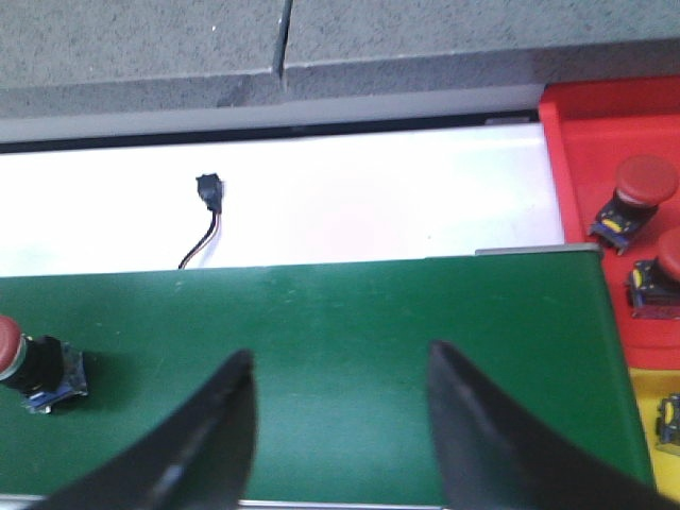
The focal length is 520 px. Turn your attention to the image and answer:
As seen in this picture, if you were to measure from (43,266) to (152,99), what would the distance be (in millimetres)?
183

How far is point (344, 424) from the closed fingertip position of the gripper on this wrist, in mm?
204

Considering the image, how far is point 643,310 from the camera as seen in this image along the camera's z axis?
0.36 meters

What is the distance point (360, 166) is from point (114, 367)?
0.27 m

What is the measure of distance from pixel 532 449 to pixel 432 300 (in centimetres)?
26.5

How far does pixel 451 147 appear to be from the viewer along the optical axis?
1.577 feet

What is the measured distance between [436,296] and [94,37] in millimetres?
394

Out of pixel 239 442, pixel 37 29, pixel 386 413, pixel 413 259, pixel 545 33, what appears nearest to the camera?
pixel 239 442

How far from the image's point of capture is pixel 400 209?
17.90 inches

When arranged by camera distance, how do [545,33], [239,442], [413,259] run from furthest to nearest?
[545,33] → [413,259] → [239,442]

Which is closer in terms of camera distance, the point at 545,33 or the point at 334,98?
the point at 545,33

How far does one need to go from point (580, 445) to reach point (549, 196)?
219 millimetres

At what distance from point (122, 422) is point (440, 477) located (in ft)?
0.64

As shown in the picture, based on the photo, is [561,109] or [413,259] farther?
[561,109]

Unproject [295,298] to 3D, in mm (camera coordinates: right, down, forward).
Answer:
(-27, 37, 350)

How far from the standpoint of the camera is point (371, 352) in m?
0.33

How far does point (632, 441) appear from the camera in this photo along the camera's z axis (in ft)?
0.92

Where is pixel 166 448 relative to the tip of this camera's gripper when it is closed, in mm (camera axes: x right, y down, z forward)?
(-27, -3, -42)

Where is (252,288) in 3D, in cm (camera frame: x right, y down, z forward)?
(-5.8, 3.1, 35.8)

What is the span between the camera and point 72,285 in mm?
383

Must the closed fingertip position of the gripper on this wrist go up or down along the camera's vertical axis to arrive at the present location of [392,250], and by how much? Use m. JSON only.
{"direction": "up", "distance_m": 0.026}

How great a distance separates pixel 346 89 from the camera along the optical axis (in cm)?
44.6

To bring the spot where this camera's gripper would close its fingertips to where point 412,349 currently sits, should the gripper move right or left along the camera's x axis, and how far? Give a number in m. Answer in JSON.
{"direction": "right", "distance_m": 0.044}

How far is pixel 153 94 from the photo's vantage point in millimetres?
461

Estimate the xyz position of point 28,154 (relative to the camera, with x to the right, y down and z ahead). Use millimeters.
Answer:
(-329, -94, 562)

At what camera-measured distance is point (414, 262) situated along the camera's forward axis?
349mm

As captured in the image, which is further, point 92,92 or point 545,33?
point 92,92
